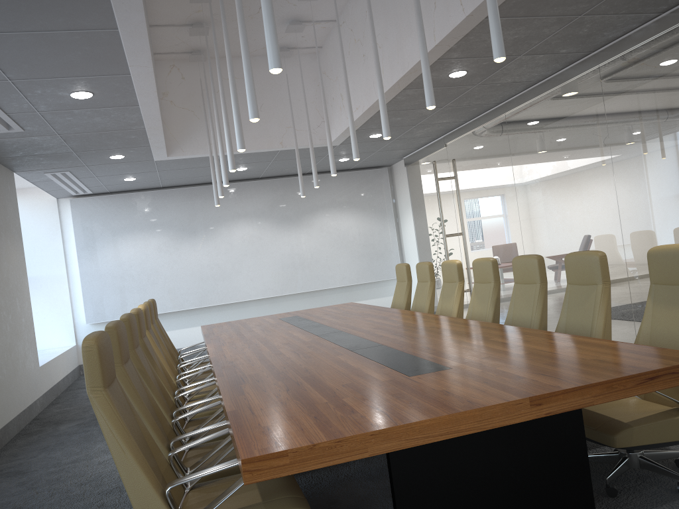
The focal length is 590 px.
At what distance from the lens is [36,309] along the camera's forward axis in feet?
37.3

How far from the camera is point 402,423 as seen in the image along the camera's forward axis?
7.97 feet

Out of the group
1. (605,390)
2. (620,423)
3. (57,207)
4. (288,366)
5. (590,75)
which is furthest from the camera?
(57,207)

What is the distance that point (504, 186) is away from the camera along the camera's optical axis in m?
8.79

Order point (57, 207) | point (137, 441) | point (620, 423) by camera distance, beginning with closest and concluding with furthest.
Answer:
point (137, 441) → point (620, 423) → point (57, 207)

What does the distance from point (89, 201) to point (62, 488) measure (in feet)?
25.2

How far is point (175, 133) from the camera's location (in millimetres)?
9086

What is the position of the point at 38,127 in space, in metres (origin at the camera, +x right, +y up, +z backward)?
(-3.37, 1.42, -6.57)

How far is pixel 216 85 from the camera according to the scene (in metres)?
9.27

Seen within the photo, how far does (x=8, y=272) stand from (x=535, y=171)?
717 centimetres

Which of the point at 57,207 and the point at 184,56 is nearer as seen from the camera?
the point at 184,56

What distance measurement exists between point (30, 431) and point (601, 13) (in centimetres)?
783

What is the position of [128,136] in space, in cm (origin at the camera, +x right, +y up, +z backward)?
(-270, 151, -752)

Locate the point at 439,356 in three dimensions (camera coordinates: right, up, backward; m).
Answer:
(0.64, -0.65, -3.76)

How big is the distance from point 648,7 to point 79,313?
420 inches

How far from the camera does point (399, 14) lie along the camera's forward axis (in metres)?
6.32

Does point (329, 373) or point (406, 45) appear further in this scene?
point (406, 45)

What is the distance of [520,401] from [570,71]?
5.61 meters

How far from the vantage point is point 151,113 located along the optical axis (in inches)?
259

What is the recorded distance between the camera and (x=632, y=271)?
6485 millimetres

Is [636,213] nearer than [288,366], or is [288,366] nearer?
[288,366]

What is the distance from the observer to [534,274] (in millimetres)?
5200

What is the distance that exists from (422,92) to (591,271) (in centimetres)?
367
